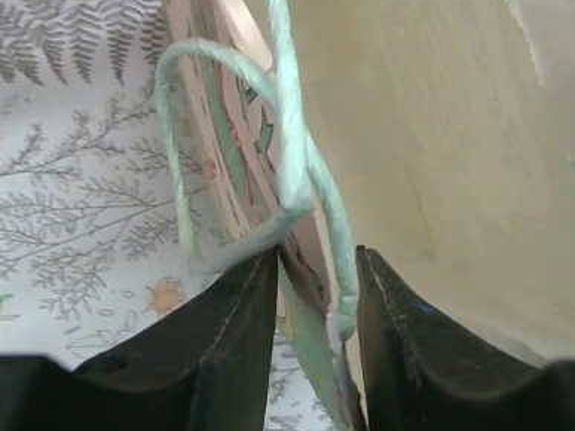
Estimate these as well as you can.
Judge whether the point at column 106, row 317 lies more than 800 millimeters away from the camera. No.
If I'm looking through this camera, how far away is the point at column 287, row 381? 364 millimeters.
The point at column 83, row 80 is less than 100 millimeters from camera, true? No.
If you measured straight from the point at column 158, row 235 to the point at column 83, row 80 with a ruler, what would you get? 97 millimeters.
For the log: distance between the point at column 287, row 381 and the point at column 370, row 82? 191 millimeters.
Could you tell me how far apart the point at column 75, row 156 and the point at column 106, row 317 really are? 92 millimeters.
